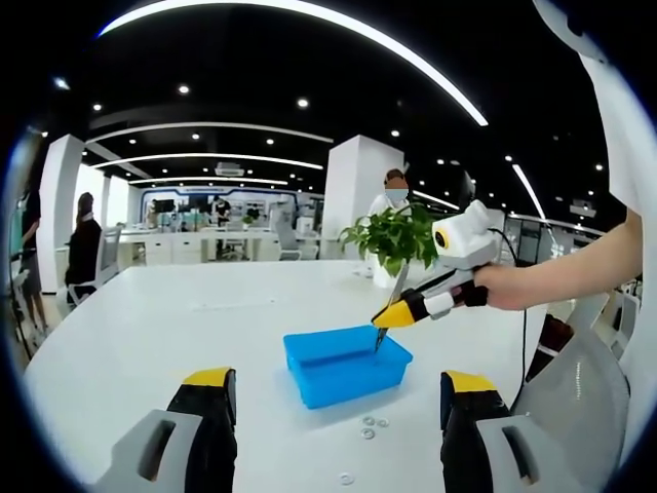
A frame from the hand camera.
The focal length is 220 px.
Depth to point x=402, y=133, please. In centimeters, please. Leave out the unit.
280.9
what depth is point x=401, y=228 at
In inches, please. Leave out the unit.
28.0
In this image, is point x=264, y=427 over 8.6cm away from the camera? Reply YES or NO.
YES
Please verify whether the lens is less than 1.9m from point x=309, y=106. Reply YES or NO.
NO
